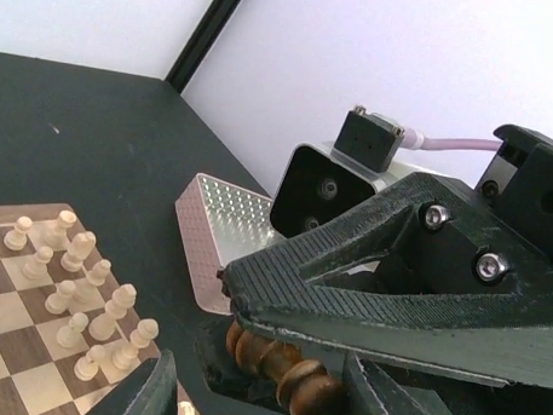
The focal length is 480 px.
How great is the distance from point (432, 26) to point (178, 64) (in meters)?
0.450

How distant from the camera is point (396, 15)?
0.700 m

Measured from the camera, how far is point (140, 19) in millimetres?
753

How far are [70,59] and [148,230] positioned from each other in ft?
1.194

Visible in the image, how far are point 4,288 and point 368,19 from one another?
61.5cm

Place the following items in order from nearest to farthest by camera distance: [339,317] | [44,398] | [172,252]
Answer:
[339,317] → [44,398] → [172,252]

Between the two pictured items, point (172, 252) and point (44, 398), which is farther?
point (172, 252)

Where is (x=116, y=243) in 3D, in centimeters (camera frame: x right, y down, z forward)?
(-16.0, 3.7, 47.0)

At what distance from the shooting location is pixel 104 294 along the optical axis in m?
0.382

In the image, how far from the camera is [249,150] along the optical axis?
2.774 feet

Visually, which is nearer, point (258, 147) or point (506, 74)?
point (506, 74)

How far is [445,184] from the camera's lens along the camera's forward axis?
137mm

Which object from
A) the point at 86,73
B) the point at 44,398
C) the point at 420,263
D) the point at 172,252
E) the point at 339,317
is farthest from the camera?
the point at 86,73

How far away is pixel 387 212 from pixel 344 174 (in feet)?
0.195

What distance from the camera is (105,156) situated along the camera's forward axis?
56.6cm

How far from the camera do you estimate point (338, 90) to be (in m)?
0.754

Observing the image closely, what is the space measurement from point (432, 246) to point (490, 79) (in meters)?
0.598

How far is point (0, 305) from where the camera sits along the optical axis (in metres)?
0.317

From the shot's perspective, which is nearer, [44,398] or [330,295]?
[330,295]

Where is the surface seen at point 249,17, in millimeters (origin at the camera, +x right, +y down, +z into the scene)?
(-46, -327, 823)

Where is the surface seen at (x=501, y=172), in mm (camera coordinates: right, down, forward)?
(68, -11, 147)

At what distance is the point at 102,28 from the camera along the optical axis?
71.3cm

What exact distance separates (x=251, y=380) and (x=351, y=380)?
2.6 centimetres
